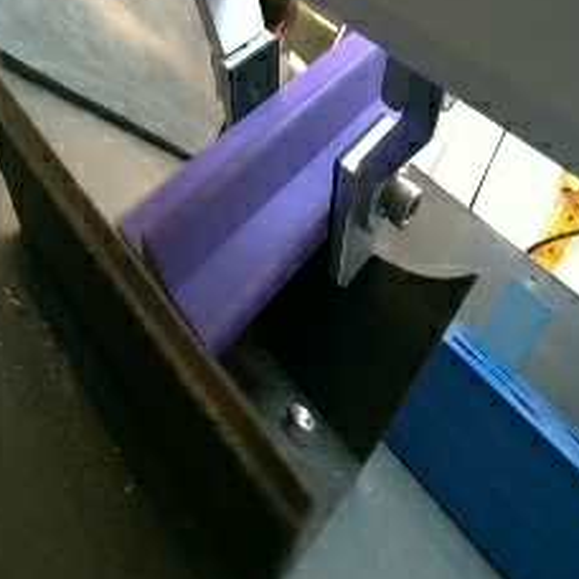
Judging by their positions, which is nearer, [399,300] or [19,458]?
[19,458]

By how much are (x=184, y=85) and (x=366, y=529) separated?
1.172ft

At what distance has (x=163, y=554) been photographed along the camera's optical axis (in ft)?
0.274

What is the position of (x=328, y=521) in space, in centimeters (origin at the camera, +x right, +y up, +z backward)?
(1.3, -5.6, -12.8)

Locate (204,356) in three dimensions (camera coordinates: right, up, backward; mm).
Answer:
(-15, -9, -68)

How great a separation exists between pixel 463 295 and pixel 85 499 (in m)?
0.122

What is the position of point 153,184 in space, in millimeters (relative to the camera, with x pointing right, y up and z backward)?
(-93, 54, -267)

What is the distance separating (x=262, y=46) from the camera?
0.420 ft

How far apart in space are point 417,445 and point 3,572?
175mm

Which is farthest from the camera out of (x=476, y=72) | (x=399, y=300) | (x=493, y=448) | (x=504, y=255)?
(x=504, y=255)

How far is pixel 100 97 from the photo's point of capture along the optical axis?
11.64 inches

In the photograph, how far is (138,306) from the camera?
0.071 metres

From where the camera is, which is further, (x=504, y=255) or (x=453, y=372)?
(x=504, y=255)

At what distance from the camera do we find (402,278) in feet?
0.484

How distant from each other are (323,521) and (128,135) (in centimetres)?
27.7

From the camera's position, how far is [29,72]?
25.1 centimetres

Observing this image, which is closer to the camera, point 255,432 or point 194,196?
point 255,432

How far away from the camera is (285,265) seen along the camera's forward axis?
117 mm

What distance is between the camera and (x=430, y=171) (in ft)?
2.218

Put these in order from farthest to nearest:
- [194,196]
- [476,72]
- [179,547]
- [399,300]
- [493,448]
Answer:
[493,448] > [399,300] > [194,196] > [179,547] > [476,72]

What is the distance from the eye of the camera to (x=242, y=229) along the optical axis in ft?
0.389

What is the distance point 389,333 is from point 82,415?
104 millimetres

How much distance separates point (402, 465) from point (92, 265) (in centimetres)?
16.7
